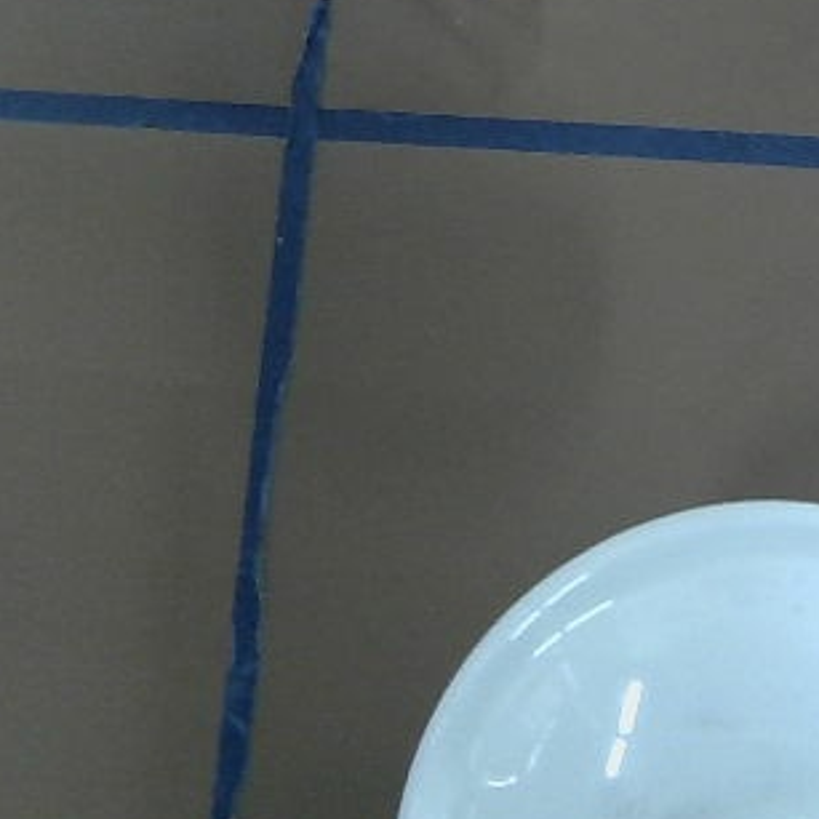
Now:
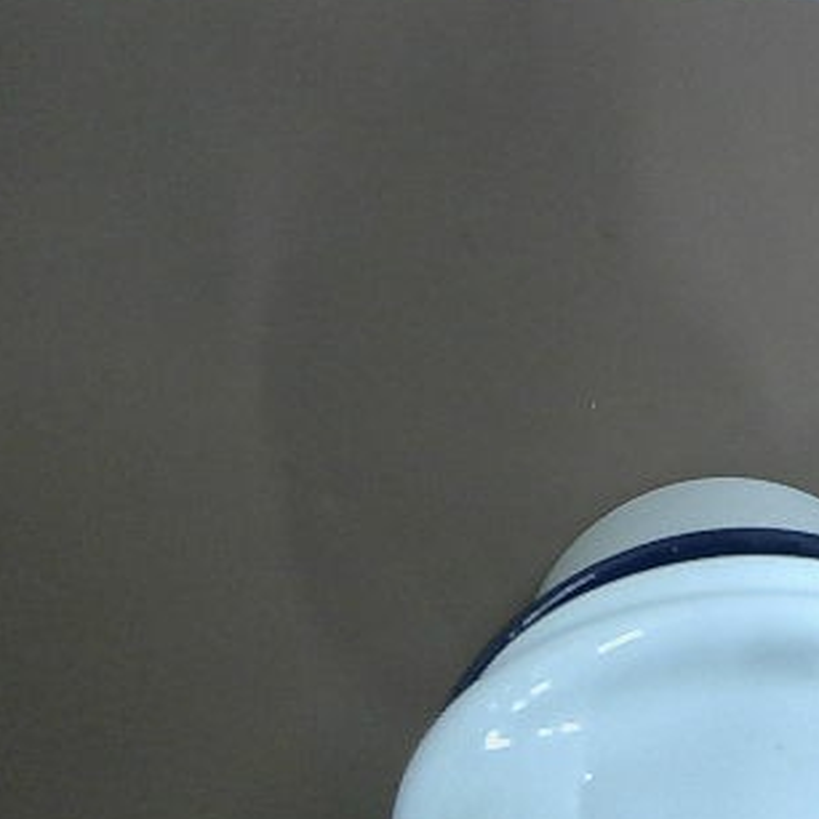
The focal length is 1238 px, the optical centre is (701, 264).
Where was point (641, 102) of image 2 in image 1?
out of view
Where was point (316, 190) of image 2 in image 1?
[712, 350]
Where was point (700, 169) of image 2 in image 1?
out of view
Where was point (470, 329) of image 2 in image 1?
out of view
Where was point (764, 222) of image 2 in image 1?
out of view
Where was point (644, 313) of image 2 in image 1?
out of view
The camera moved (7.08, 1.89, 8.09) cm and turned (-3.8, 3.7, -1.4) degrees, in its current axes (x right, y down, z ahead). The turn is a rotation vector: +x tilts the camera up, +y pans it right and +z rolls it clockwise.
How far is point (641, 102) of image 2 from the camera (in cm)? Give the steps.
Match in image 1: out of view, so can't triangulate
Depth ≈ 29.9 cm
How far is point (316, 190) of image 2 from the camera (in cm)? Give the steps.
Match in image 1: (712, 350)
Lens distortion: small
Corrected for the turn = (712, 350) rotated by (3.8, -3.7, 1.4) degrees = (631, 267)
Disparity in x = 631 − 316 = 315 px
Pixels from centre = 631 − 701 = -70 px
Depth = (focal length × move right − pixels from centre × move ahead) / disparity = (1238 × 7.08 − (-70) × 8.09) / 315 = (8765.04 − (-566.3)) / 315 = 9331.34 / 315 = 29.6 cm
